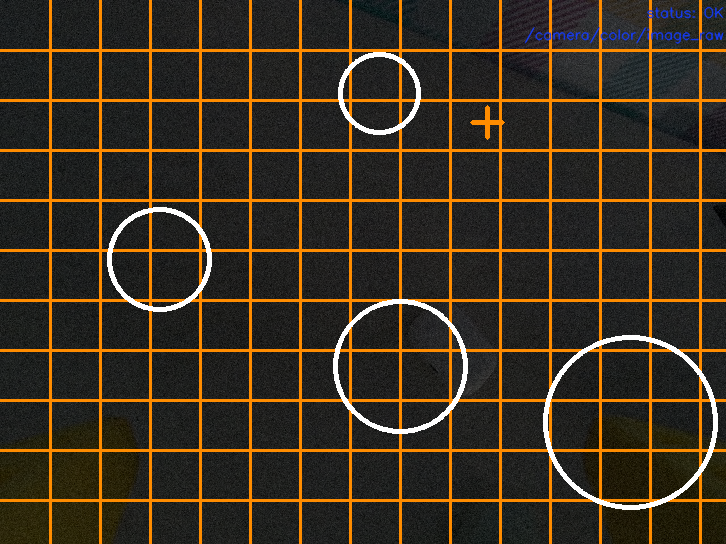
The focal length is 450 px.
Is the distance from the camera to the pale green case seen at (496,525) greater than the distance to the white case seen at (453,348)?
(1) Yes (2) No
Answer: (2) No
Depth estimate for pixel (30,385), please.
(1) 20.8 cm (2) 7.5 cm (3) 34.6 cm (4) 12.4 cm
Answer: (1) 20.8 cm
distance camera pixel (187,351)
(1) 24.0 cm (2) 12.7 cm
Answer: (1) 24.0 cm
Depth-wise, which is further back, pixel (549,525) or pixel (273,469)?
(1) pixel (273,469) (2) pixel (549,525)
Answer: (2) pixel (549,525)
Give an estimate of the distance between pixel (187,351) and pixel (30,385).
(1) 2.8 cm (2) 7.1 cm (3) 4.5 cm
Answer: (2) 7.1 cm
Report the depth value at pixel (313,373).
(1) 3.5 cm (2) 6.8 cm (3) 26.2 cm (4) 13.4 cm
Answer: (3) 26.2 cm
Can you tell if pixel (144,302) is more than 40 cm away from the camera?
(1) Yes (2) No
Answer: (2) No
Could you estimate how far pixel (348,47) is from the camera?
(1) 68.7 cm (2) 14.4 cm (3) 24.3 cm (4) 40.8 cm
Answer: (4) 40.8 cm
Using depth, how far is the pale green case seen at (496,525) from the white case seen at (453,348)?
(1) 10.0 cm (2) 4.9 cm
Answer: (1) 10.0 cm
